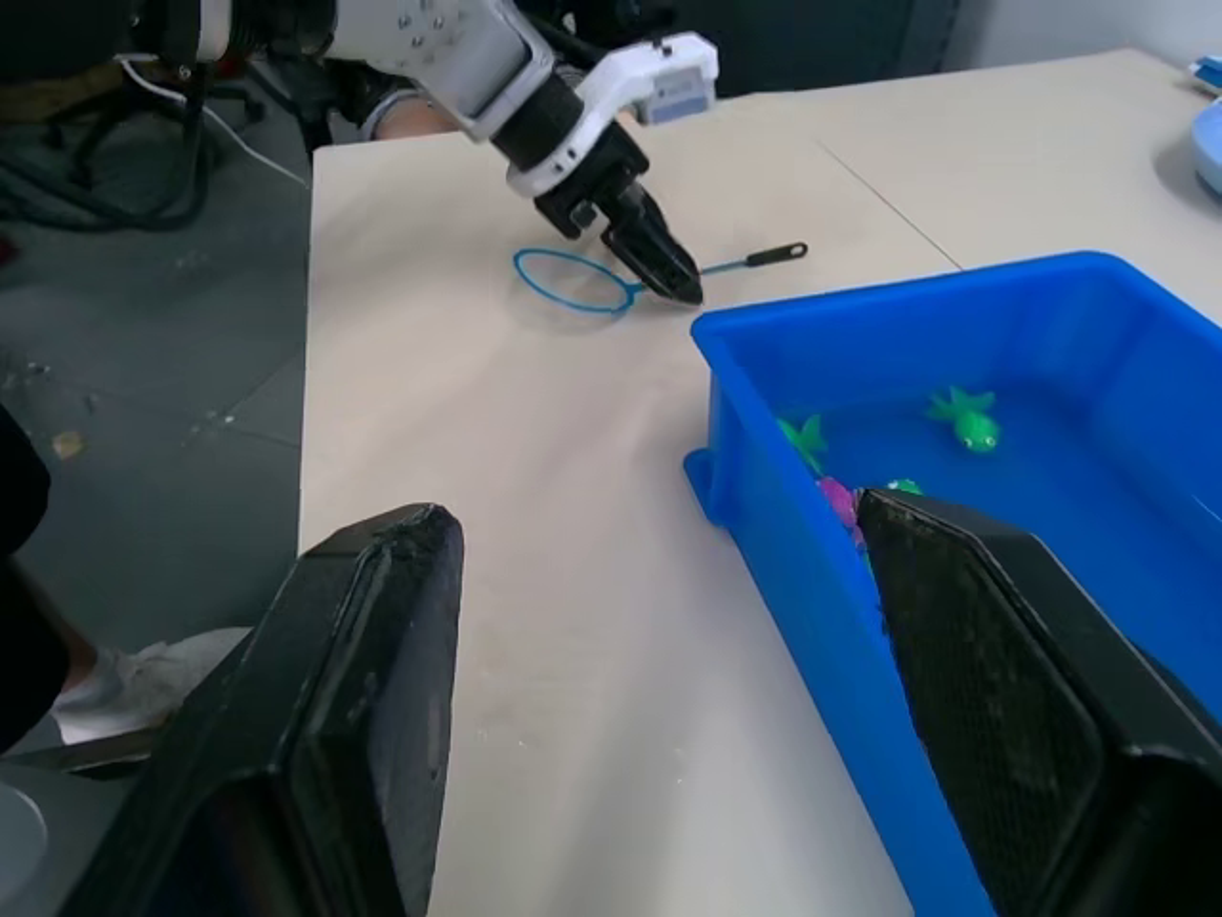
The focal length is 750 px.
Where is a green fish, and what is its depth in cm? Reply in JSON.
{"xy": [978, 430], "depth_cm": 33.7}
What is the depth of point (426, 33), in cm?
33.0
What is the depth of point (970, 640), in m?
0.07
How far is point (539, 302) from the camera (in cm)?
44.6
